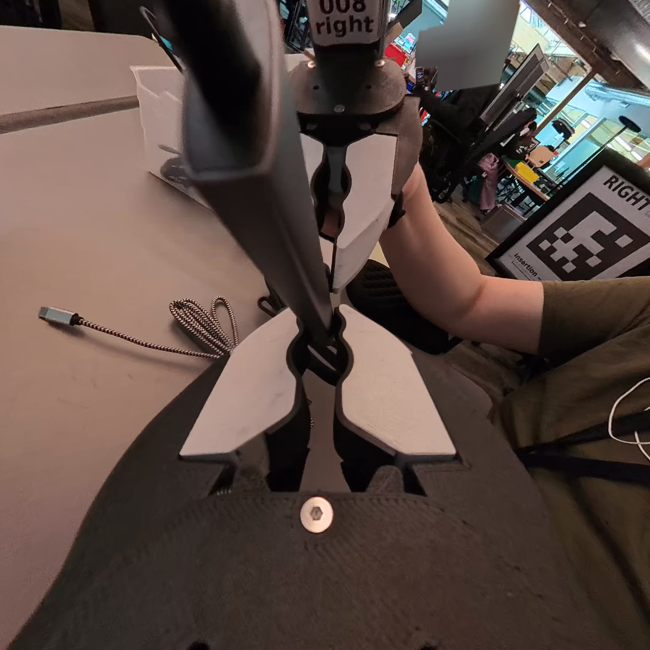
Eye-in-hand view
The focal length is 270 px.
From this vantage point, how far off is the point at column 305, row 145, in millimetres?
Depth: 151 millimetres.
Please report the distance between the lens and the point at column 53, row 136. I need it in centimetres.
Roughly 30.3 centimetres from the viewpoint.
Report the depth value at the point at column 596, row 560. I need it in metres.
The point at column 596, row 560 sits about 0.240 metres away.
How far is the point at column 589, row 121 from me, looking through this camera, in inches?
Maybe 189.9 inches.
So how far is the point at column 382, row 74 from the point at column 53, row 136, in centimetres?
My estimate is 36.9 centimetres.
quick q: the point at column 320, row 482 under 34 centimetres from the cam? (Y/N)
Y
